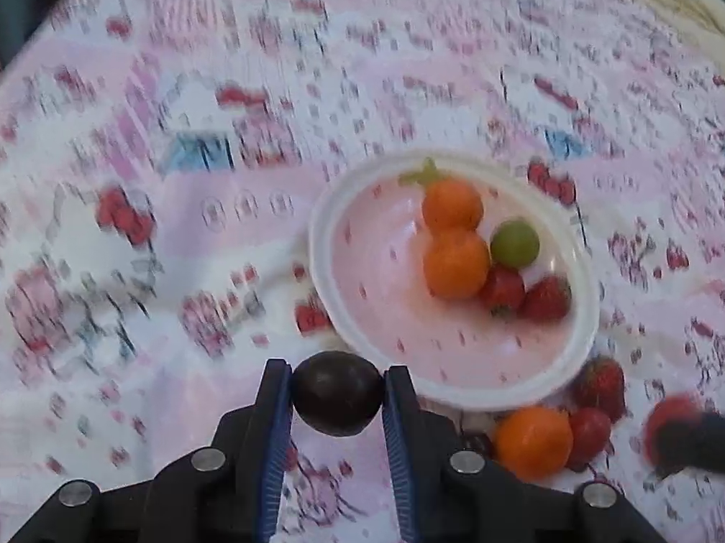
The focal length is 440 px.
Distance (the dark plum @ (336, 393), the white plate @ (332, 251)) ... 17 cm
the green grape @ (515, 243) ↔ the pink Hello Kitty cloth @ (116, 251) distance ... 24 cm
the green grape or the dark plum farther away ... The green grape
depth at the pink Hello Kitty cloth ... 24 cm
